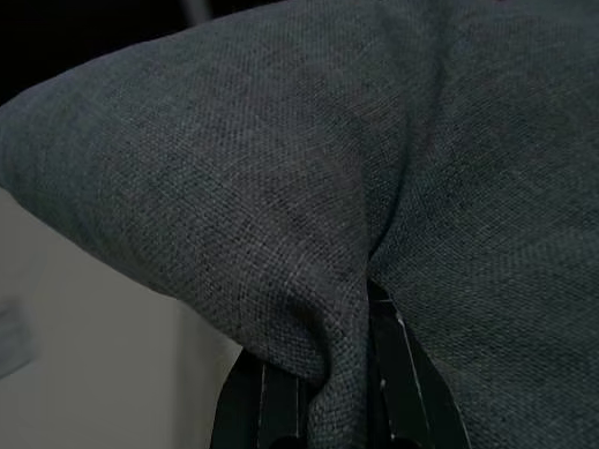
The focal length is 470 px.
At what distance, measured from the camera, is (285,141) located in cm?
8.6

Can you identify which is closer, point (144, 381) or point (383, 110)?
point (383, 110)

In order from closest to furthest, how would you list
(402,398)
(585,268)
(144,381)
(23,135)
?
(402,398), (585,268), (23,135), (144,381)

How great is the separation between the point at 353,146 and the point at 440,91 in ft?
0.119

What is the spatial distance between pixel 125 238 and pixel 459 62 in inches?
3.67

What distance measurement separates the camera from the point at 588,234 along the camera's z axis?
98 millimetres

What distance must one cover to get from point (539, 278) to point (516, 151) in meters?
0.032

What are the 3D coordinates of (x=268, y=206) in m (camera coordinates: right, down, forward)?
(-0.005, -0.003, 0.075)

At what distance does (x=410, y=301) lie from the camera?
10.1cm

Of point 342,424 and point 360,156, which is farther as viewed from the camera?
point 360,156

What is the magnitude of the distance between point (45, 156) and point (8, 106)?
0.047 metres

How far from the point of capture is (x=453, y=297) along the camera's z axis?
9.8 centimetres

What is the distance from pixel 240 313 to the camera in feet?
0.233

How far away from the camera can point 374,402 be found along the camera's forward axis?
0.227 feet

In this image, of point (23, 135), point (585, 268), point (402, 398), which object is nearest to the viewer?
point (402, 398)

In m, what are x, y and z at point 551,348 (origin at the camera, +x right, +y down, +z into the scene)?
(0.045, 0.022, 0.085)

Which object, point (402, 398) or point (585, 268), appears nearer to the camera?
point (402, 398)

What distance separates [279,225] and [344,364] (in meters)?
0.023

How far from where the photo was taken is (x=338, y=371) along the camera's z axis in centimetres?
7.0

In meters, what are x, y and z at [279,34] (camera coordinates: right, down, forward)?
(-0.005, -0.044, 0.112)

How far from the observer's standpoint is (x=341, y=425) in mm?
68

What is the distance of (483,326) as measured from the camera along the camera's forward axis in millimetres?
91

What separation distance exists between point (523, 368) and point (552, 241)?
0.029m
